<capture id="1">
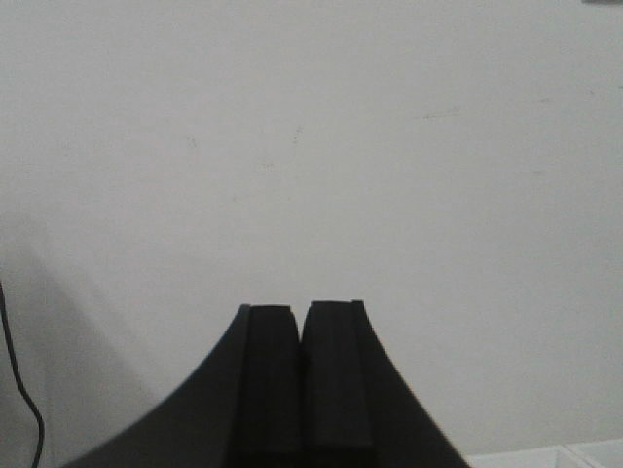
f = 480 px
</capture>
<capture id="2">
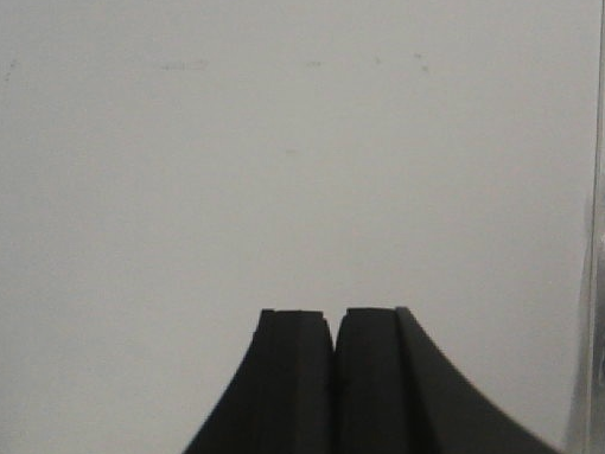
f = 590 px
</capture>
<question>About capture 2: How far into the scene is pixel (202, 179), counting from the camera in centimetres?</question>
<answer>roughly 79.4 cm</answer>
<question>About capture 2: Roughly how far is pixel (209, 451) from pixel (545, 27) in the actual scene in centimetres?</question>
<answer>roughly 79.2 cm</answer>
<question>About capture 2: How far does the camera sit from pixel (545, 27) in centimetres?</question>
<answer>roughly 73.6 cm</answer>
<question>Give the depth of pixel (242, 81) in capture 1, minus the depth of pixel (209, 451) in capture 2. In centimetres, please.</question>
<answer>70.9 cm</answer>
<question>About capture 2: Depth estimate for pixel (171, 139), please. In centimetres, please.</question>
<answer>roughly 79.8 cm</answer>
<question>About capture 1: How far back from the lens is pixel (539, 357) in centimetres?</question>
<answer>roughly 80.2 cm</answer>
